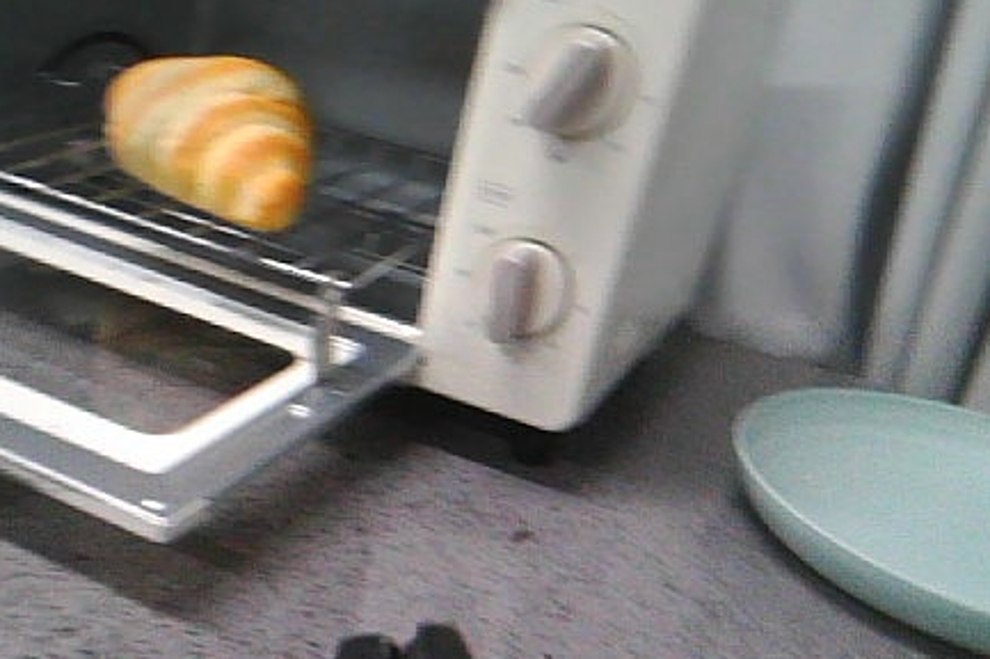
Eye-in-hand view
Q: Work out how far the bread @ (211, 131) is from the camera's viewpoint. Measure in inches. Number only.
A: 16.9
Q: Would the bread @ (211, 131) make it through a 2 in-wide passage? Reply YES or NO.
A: NO
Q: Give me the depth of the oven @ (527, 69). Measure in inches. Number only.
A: 14.9
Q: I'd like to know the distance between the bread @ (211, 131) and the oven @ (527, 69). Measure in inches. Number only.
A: 5.0
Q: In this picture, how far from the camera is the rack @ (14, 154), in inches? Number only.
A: 22.4
